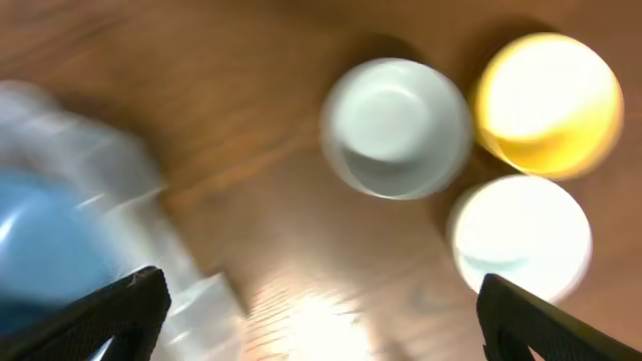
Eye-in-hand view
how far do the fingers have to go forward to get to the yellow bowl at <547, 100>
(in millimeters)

258 mm.

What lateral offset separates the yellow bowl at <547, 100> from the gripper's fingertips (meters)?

Best guess: 0.229 m to the right.

